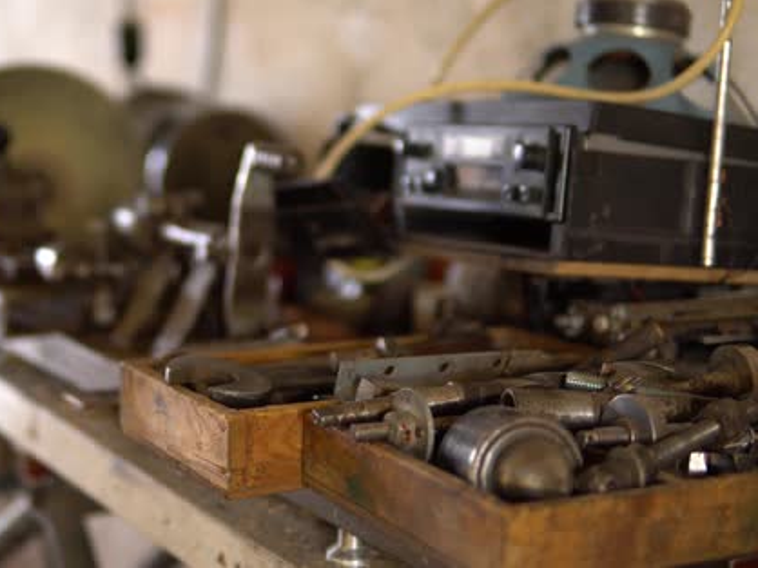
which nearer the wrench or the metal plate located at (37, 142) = wrench
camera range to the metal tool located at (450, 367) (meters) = 1.13
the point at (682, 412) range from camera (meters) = 1.04
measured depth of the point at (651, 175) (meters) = 1.27
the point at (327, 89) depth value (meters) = 2.06
